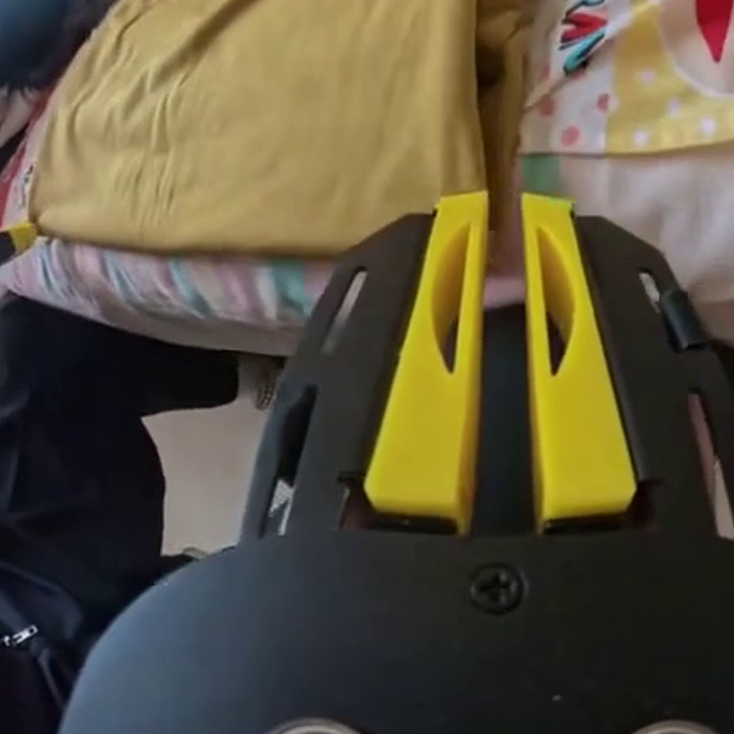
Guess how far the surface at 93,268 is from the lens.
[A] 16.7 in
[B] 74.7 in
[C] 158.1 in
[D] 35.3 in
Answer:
A
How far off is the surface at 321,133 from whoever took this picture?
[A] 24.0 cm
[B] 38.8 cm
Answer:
A
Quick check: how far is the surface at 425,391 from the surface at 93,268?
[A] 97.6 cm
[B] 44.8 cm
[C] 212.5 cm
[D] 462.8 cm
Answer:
B
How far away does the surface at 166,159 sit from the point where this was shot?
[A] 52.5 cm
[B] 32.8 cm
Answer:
B
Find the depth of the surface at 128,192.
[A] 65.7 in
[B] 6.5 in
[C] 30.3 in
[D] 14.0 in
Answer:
D
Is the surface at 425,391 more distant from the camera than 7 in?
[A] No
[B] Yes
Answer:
A
